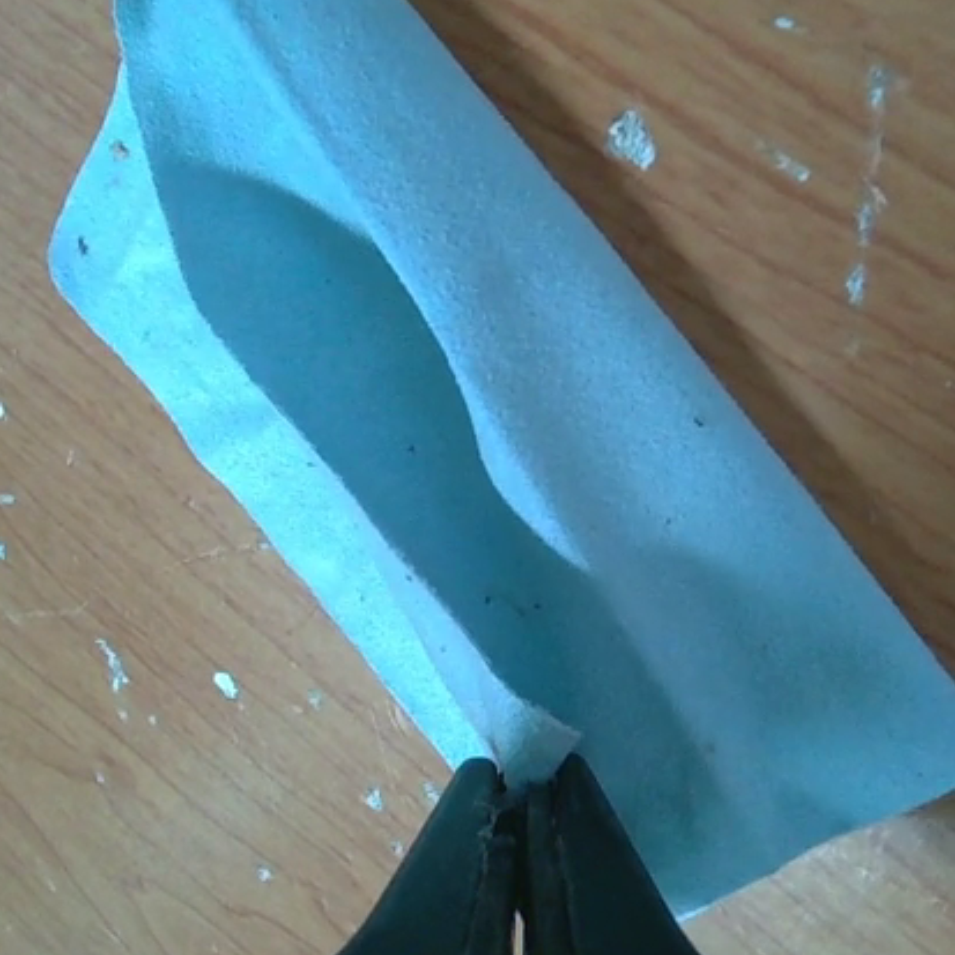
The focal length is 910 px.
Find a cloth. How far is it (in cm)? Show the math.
Pixel: (465, 394)
Edge pixels: (115, 1), (812, 847)
Apparent size = √((812 - 115)² + (847 - 1)²) = 1096 px
Physical size ≈ 12.4 cm
Distance from the camera = focal length · physical size / apparent size = 910 · 12.4 / 1096 = 10.3 cm
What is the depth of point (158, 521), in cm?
14.3
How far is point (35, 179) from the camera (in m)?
0.14
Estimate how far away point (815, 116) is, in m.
0.09
